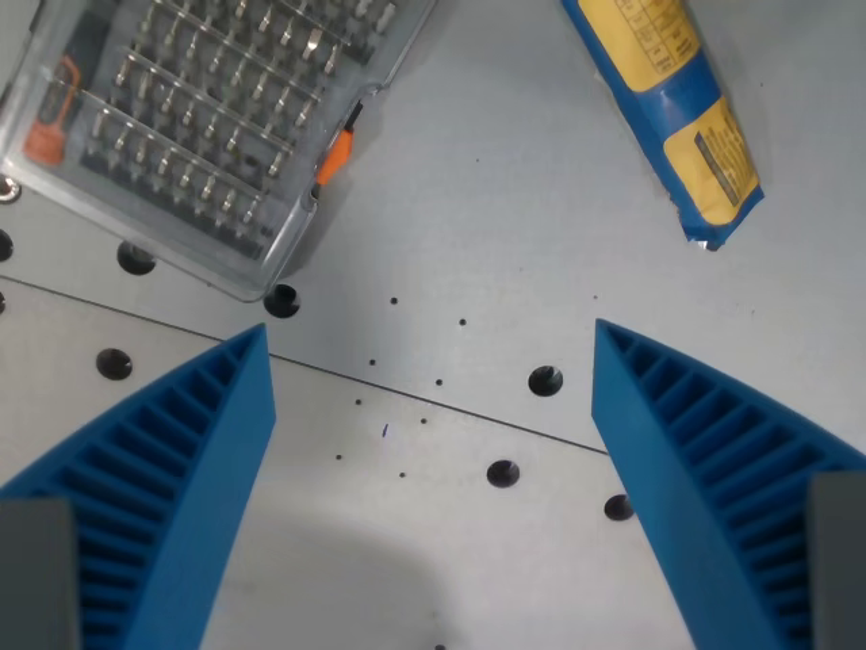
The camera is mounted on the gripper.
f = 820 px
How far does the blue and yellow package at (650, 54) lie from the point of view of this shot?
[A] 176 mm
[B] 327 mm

B

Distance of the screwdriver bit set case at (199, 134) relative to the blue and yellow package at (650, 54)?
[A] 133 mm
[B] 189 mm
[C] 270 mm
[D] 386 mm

B

